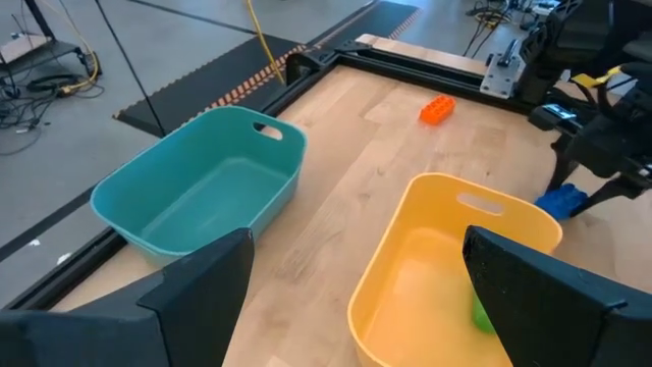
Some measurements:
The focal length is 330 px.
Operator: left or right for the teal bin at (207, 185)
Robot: left
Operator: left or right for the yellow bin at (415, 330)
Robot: right
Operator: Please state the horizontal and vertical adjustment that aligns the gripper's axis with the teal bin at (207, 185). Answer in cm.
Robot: left: 16.8 cm and down: 8.8 cm
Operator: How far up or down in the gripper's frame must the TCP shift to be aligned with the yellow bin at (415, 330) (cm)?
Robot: down: 17.4 cm
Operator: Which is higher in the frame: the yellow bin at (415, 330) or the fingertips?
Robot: the fingertips
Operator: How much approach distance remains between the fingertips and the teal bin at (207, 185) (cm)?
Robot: 30.3 cm
